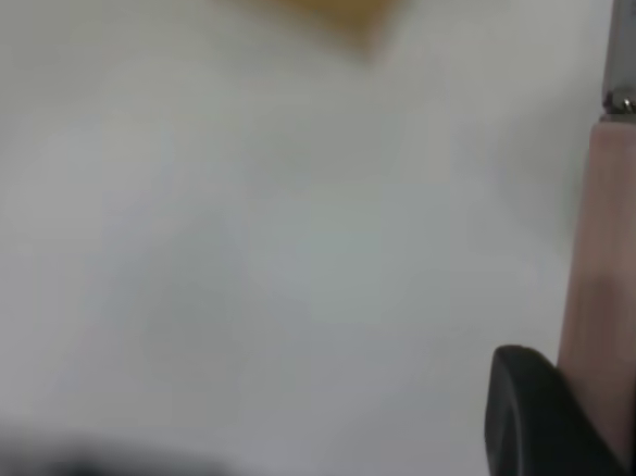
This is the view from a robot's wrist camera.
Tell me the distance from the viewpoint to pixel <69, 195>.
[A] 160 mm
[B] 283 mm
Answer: B
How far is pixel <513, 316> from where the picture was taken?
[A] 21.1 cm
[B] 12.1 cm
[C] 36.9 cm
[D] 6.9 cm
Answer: C
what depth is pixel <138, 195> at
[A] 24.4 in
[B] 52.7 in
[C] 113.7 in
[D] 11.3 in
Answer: D
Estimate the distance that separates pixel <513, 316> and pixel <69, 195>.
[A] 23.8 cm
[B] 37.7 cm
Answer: A
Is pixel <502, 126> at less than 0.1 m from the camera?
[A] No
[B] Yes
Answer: A
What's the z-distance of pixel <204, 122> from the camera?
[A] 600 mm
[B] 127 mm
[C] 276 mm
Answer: C
